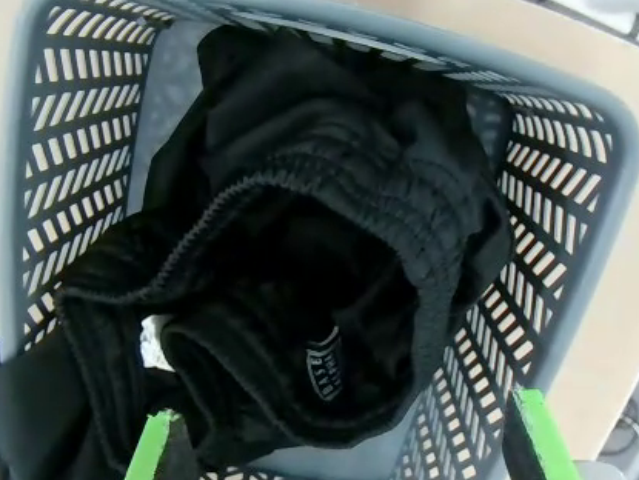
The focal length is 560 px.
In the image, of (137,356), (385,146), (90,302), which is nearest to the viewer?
(385,146)

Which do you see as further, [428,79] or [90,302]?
[428,79]

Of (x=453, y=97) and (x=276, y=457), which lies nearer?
(x=453, y=97)

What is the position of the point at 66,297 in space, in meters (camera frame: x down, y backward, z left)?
(0.022, -0.215, 0.104)

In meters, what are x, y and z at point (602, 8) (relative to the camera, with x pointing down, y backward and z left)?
(-0.499, -1.011, -0.582)

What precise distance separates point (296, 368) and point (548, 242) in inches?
4.75

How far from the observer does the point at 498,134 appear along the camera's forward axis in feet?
0.955

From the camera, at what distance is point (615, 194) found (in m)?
0.177

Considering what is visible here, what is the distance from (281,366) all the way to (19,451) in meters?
0.133

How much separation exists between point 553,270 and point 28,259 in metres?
0.214

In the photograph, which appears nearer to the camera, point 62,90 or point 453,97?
point 62,90

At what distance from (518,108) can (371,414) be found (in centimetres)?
17.0

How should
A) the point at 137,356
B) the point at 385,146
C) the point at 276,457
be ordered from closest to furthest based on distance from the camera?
1. the point at 385,146
2. the point at 137,356
3. the point at 276,457

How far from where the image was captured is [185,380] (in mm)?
250

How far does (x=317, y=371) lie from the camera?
0.244 metres

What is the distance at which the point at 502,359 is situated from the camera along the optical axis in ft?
0.784

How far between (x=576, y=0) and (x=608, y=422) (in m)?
1.002

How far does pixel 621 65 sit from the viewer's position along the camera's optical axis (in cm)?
27.6

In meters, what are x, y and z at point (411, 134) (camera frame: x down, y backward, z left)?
(-0.039, -0.202, -0.033)

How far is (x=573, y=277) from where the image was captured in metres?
0.192

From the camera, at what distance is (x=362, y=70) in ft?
0.783

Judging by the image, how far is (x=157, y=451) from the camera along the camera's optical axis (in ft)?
0.374

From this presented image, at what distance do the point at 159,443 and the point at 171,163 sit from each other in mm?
174
